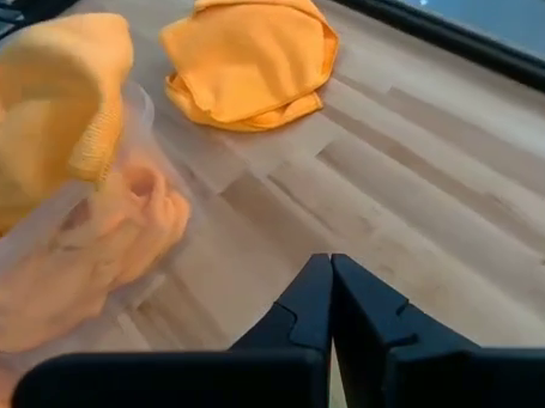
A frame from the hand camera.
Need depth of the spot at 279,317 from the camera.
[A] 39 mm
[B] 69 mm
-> B
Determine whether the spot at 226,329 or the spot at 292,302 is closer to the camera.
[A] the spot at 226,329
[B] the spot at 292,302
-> B
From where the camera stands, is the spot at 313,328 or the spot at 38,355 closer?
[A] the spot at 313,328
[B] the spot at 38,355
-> A
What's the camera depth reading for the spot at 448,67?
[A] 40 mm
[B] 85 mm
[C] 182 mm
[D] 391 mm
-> D
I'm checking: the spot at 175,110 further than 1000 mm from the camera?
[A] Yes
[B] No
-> B
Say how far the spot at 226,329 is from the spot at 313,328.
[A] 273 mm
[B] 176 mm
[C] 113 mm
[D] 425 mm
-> A
